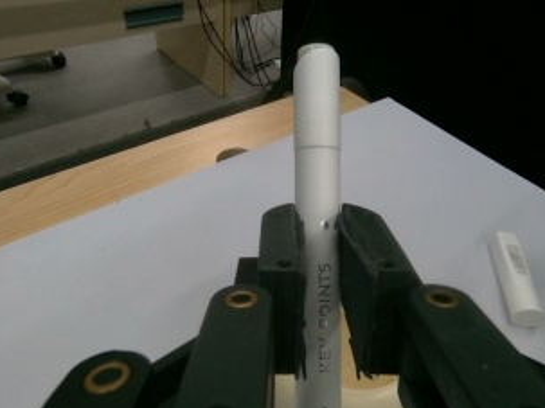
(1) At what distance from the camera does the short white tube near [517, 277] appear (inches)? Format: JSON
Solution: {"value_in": 12.7}
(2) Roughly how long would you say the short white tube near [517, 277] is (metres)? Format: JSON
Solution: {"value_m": 0.088}
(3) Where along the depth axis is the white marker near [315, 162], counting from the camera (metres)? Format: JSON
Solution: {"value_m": 0.090}
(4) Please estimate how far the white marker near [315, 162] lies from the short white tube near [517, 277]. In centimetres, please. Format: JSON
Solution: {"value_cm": 30.8}
